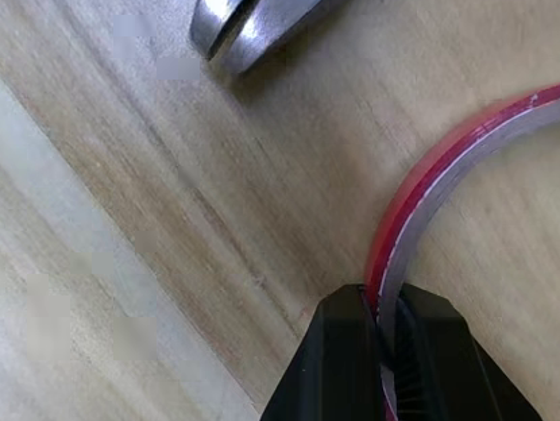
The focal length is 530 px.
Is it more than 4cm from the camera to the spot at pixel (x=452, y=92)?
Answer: yes
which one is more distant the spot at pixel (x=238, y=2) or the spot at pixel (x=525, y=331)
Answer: the spot at pixel (x=525, y=331)
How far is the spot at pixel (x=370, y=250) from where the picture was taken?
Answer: 10.4cm
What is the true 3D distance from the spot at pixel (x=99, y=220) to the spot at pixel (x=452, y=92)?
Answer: 7.1cm
